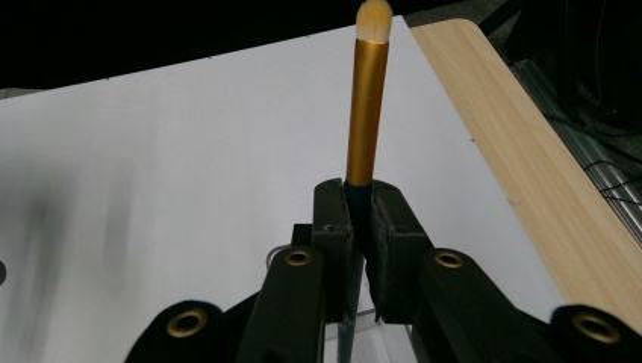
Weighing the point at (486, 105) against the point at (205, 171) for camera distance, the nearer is the point at (205, 171).
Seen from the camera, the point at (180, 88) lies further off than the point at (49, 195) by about 2 inches.
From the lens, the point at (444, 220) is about 11 inches away.
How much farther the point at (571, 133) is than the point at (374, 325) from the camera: 34 inches.
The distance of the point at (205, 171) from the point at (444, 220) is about 9 inches.
